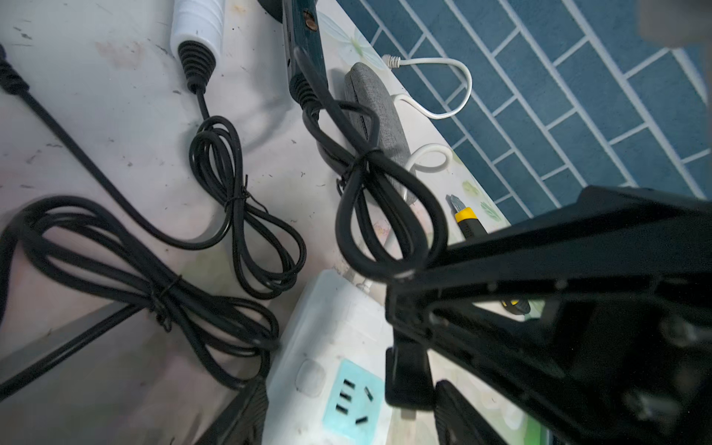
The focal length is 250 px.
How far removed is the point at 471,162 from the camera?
1.454 feet

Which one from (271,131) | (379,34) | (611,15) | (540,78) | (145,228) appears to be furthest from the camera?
(379,34)

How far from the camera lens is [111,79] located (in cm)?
15.6

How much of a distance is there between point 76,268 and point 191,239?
0.049 metres

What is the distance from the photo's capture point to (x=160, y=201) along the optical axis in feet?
0.485

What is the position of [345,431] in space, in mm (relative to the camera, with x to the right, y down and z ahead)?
(-1, 95, 131)

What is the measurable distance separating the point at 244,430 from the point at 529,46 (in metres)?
0.469

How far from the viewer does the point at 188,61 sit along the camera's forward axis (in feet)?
0.556

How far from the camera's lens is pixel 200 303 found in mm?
133

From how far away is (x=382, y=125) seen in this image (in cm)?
22.8

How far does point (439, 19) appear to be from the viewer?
35.3 cm

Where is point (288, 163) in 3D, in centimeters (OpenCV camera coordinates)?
(-4.9, -5.7, 20.5)

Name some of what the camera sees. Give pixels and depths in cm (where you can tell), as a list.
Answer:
- grey fuzzy roll [387,123]: 23.4 cm
- yellow-and-black utility knife [468,221]: 31.4 cm
- black plug [407,377]
- white cable [470,83]

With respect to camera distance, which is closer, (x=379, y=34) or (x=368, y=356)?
(x=368, y=356)

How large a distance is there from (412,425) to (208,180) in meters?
0.215

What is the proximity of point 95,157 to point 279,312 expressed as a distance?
0.133m

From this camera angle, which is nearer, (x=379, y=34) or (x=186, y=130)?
(x=186, y=130)

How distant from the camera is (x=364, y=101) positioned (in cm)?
23.3
